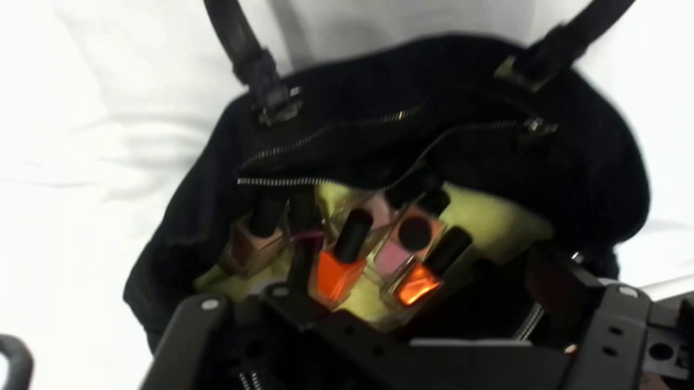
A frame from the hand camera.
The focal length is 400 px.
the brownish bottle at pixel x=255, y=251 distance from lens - 275 millimetres
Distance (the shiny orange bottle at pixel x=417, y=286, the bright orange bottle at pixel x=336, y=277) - 64 millimetres
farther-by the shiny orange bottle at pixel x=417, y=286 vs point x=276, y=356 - 181 millimetres
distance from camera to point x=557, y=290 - 139 millimetres
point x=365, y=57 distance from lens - 187 millimetres
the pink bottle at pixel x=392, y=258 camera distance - 284 millimetres
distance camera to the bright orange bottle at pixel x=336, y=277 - 277 millimetres
